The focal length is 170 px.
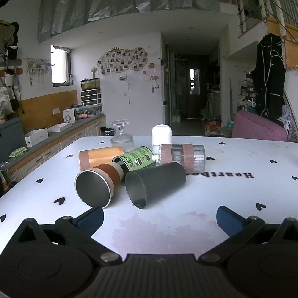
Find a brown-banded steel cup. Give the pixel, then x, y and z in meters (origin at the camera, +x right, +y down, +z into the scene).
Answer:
(98, 183), at (-0.095, 0.063, 0.307)

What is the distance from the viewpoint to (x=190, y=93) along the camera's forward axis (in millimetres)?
4357

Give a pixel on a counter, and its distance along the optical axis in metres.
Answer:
(53, 137), 1.763 metres

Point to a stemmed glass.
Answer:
[121, 135]

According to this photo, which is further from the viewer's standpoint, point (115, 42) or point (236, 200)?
point (115, 42)

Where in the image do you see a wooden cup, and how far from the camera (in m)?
(101, 157), 0.414 m

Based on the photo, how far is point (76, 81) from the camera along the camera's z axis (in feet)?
9.672

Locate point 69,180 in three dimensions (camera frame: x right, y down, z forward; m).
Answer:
(-0.221, 0.082, 0.432)

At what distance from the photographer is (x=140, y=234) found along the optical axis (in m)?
0.253

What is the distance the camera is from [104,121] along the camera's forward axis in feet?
10.031

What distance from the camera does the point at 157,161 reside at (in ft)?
1.332

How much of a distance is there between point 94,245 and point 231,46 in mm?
2503

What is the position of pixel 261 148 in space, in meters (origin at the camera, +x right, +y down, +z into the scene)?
(0.442, -0.011, 0.570)

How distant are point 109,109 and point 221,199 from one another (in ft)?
9.837

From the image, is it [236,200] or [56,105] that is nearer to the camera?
[236,200]

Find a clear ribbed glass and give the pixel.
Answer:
(180, 157)

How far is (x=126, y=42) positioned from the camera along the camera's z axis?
257.2 centimetres

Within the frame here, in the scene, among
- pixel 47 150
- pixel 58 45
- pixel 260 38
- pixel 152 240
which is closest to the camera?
pixel 152 240

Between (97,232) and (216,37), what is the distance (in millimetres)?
3365

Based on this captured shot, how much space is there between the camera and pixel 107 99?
300.1 cm

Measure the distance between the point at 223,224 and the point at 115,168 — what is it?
0.283m

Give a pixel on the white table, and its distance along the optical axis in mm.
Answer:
(183, 229), 258 mm

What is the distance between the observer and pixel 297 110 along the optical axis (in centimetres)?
68.5
